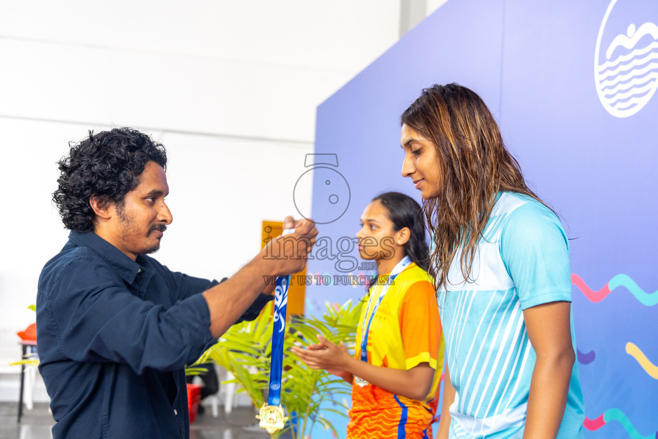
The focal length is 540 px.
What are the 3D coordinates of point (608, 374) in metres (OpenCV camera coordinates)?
(0.86, 0.48, 1.65)

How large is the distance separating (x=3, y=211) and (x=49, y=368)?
19.3ft

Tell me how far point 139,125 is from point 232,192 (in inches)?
53.8

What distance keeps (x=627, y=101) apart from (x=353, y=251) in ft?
7.29

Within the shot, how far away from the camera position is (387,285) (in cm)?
201

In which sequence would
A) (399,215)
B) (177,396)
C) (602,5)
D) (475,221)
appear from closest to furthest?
(475,221) < (177,396) < (602,5) < (399,215)

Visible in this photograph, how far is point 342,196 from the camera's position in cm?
417

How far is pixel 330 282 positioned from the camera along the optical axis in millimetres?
4070

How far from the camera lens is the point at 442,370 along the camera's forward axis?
7.28 feet

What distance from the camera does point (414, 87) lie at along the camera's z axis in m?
3.02

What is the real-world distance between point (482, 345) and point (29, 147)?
6.49 m

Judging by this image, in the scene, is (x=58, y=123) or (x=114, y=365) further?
(x=58, y=123)

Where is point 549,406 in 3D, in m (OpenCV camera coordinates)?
(0.39, 0.33, 0.94)

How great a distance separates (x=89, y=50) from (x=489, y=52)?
18.1ft

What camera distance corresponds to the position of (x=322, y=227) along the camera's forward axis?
14.4ft

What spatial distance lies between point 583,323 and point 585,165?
520mm

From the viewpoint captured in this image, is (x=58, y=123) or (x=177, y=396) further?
(x=58, y=123)

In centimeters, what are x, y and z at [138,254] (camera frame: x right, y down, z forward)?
(-52, 10, 146)

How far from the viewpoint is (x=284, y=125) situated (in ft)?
22.4

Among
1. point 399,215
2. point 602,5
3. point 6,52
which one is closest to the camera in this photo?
point 602,5

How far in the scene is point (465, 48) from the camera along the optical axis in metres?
2.55

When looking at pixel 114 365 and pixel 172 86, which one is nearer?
pixel 114 365

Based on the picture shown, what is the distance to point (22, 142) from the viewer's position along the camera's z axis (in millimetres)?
6207
